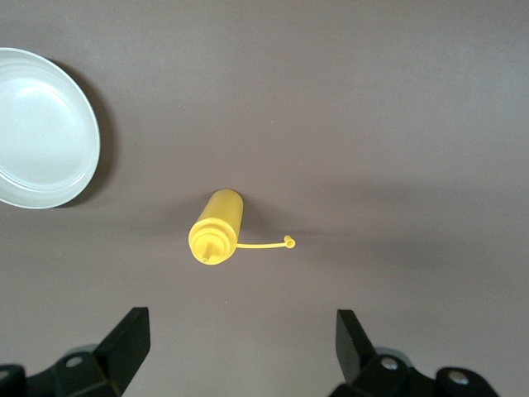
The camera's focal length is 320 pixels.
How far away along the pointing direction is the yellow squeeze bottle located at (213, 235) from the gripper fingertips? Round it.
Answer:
Approximately 14 cm.
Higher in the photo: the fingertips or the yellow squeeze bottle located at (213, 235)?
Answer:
The yellow squeeze bottle located at (213, 235) is higher in the photo.
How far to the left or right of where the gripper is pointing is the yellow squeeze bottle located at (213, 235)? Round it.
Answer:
Roughly 4 cm left for the yellow squeeze bottle located at (213, 235).
